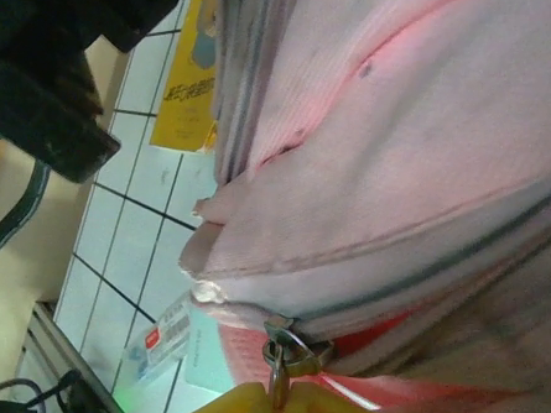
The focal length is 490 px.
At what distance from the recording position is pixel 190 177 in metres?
0.479

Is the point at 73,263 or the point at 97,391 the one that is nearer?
the point at 97,391

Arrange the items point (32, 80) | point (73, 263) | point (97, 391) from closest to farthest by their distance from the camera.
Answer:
point (32, 80), point (97, 391), point (73, 263)

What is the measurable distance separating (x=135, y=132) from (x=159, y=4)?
518 millimetres

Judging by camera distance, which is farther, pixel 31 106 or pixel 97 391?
pixel 97 391

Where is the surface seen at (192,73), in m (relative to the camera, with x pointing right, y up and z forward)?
(-0.082, 0.131, 0.490)

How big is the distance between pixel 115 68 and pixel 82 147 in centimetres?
66.3

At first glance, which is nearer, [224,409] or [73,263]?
[224,409]

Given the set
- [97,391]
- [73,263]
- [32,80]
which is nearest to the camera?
[32,80]

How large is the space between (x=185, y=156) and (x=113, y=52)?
29.7 cm

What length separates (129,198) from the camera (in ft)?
1.855

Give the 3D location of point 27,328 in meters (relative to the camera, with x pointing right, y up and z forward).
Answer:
(-0.374, -0.184, 0.716)

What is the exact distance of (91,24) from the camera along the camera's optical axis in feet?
0.300

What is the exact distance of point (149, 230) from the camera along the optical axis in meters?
0.514

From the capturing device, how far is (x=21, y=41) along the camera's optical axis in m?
0.065

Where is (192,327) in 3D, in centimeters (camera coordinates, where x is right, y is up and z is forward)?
(-6.6, -9.6, 38.4)

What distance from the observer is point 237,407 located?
0.260 feet

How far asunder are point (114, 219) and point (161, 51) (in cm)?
20.8

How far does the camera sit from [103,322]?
0.547m

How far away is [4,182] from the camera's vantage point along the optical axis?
660 millimetres

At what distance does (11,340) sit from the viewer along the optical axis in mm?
706

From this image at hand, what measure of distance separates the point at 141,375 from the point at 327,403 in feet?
1.322
